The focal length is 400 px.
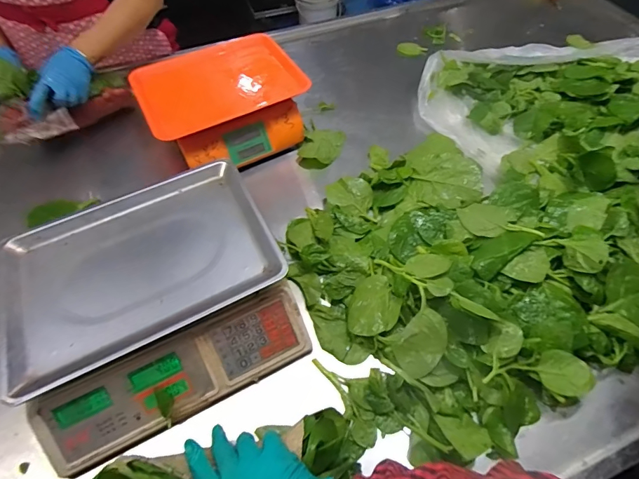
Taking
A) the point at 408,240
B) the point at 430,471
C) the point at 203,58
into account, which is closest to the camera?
the point at 430,471

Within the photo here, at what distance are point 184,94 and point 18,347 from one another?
0.463 m

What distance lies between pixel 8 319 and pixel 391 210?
1.844 feet

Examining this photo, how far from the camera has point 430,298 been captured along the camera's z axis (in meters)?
0.572

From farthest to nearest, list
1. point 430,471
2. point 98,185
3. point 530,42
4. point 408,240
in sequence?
point 530,42, point 98,185, point 408,240, point 430,471

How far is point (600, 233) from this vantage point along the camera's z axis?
60.4cm

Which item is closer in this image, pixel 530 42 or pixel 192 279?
pixel 192 279

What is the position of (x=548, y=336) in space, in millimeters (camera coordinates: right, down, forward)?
(301, 124, 527)

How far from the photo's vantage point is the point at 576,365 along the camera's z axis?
1.734 feet

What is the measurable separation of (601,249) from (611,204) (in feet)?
0.481

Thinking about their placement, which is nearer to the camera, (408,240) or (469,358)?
(469,358)

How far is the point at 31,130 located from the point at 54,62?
0.435ft

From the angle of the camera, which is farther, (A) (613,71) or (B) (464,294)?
(A) (613,71)

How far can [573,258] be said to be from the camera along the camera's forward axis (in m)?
0.582

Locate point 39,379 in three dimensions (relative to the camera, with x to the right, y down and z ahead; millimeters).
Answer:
(-320, 158, 482)

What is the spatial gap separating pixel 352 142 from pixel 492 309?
1.439 ft

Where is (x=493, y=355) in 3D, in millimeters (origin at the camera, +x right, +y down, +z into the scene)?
(223, 145, 518)

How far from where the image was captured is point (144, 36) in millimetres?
926

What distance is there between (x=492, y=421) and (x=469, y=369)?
61 millimetres

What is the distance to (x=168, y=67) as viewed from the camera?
0.751m

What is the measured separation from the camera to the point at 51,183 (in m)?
0.808

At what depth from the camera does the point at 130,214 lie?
614 mm

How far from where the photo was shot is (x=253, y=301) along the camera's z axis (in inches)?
21.28
